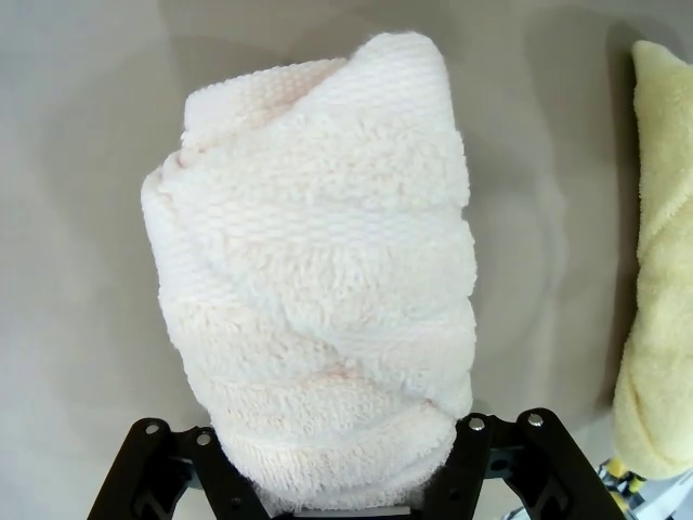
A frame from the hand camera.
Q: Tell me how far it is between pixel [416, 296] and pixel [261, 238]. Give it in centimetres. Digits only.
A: 3
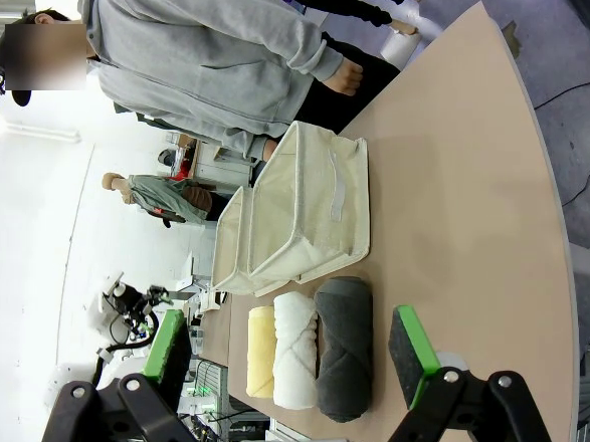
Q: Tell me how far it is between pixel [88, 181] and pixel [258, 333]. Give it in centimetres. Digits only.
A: 593
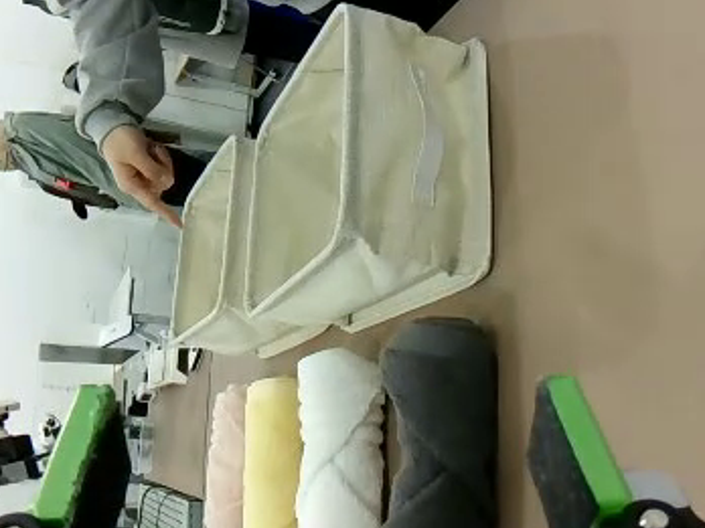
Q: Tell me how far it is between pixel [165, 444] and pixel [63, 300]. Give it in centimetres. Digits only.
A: 329
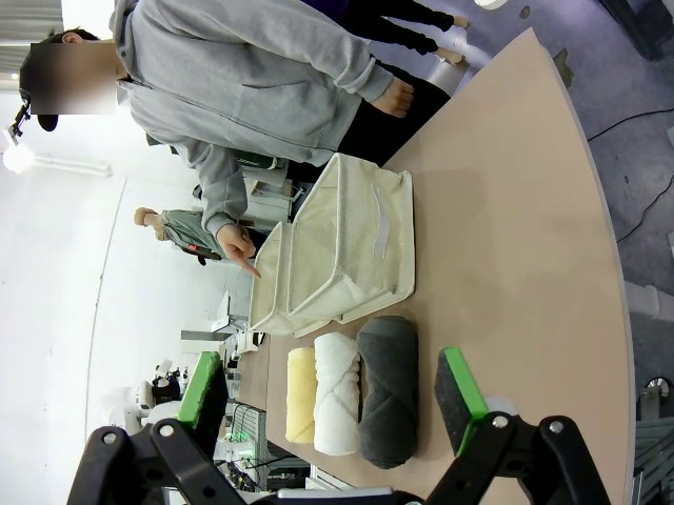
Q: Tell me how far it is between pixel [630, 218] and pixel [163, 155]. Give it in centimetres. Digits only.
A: 602
